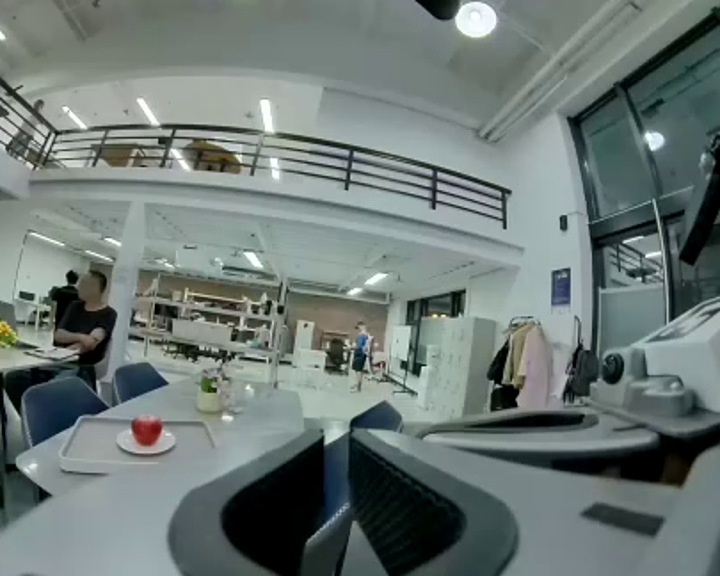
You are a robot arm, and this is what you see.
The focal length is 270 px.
- Depth to the point at <491, 121>, please. Measure in metres.
- ~4.08 meters
- I want to know how far the point at <459, 349> is from the camera. Measure in metres.
- ~4.38 meters
- Tell me how far into the scene the point at <144, 137> sits, measured from the camera. Measure in metres.
- ~3.09 meters
- Estimate how far from the lens the point at <484, 217> is. Measure in metres.
- ~4.18 meters
- Is the point at <358, 143> out past 2 meters from the camera? Yes or no?
- yes
- What's the length of the vector from the point at <491, 121> to the point at <484, 217> in metres?
- ~1.76 meters
